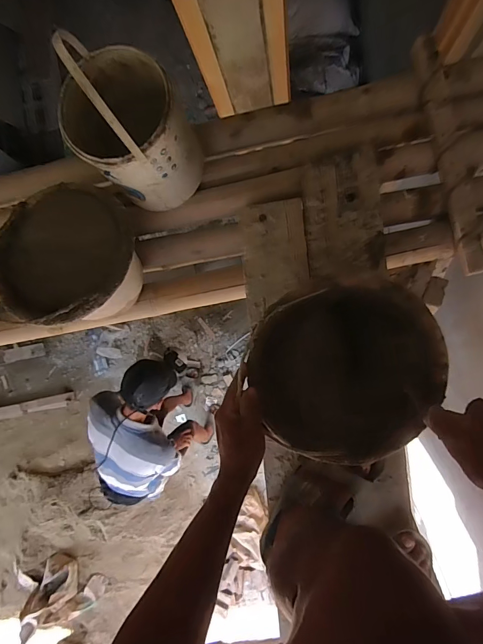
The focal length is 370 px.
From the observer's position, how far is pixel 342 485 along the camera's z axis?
0.59 meters

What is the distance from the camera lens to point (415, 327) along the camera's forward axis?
486 mm

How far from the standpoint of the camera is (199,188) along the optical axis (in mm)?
761

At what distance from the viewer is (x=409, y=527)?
59.2 cm

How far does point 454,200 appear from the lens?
2.183ft

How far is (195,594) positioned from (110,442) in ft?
4.10

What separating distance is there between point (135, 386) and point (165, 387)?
11.1 cm

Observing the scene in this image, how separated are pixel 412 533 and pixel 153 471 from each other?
1150 millimetres

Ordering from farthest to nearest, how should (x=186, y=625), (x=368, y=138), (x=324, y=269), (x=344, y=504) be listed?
(x=368, y=138)
(x=324, y=269)
(x=344, y=504)
(x=186, y=625)

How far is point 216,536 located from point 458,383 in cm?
130.4

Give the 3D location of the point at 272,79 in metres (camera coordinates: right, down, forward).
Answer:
(0.085, -0.653, 1.058)

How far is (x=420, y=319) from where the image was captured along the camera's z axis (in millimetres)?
481

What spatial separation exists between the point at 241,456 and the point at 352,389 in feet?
0.68

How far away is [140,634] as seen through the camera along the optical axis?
0.34 meters

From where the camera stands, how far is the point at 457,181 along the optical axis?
0.66 meters

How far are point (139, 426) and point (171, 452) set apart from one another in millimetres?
169

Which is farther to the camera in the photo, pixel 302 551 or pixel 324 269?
pixel 324 269

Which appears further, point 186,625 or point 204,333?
point 204,333

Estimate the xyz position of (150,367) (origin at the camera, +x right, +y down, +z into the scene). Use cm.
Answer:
(-34.7, 17.7, 143.2)

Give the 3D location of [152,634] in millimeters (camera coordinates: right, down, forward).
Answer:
(-86, 302, 345)

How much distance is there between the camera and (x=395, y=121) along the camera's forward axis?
2.422 ft

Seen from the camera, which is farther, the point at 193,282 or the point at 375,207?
the point at 193,282

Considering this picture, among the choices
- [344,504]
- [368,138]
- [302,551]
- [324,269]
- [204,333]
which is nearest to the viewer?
[302,551]
